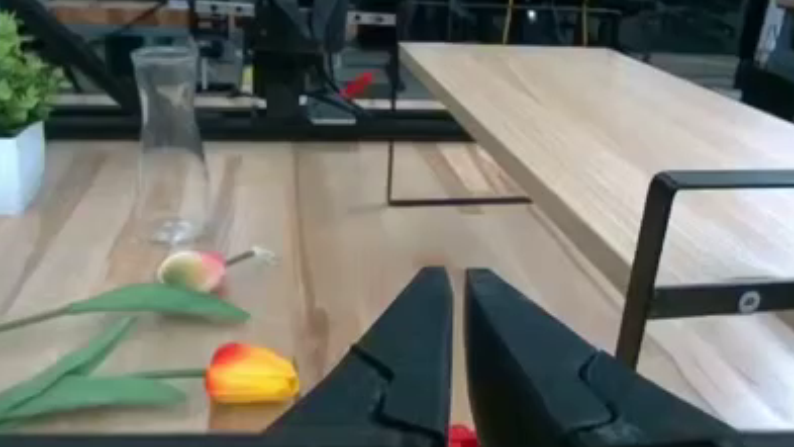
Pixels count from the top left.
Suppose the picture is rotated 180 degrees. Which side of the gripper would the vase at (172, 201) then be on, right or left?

right

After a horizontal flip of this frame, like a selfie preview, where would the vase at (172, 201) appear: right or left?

right

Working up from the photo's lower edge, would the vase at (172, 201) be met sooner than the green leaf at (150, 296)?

no

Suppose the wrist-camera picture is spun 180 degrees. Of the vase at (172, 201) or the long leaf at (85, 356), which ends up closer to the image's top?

the long leaf

